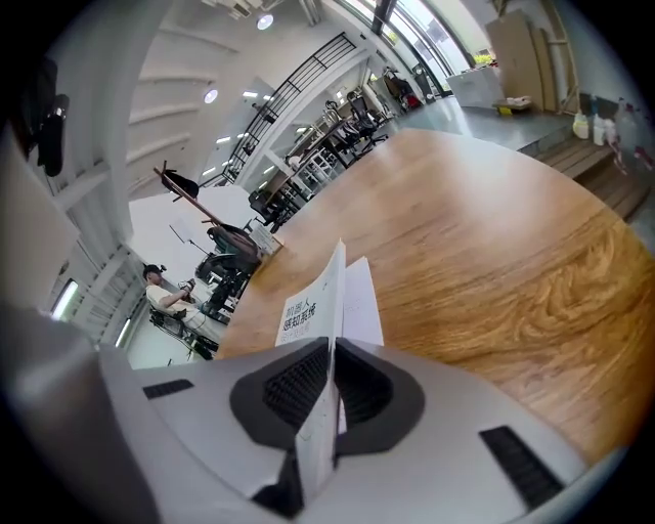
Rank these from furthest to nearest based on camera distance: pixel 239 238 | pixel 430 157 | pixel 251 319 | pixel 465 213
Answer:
pixel 239 238 → pixel 251 319 → pixel 430 157 → pixel 465 213

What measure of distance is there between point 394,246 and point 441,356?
0.459 feet

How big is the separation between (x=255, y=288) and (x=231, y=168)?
6.547 metres

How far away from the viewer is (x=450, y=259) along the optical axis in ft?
0.430

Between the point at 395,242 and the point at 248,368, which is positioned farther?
the point at 395,242

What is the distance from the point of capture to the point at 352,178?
52.3 cm

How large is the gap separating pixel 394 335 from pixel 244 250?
919 millimetres

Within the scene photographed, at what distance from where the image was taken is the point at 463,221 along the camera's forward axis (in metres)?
0.140

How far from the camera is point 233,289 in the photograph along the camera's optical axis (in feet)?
4.874

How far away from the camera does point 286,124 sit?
3.850 meters

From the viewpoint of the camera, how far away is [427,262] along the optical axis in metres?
0.149

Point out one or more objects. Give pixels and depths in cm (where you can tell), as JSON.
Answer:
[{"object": "cover", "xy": [325, 297]}, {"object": "page", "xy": [361, 303], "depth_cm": 18.0}]

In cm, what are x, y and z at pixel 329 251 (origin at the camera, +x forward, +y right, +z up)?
(31.4, -0.5, 2.2)

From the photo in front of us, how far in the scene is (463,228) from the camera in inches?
5.36

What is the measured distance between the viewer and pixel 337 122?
1.184 meters

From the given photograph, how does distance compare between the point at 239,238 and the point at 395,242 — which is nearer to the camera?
the point at 395,242

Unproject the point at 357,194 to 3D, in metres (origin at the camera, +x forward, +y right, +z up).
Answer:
(0.395, 0.070, 0.182)

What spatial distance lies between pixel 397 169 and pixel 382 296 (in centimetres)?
32.6
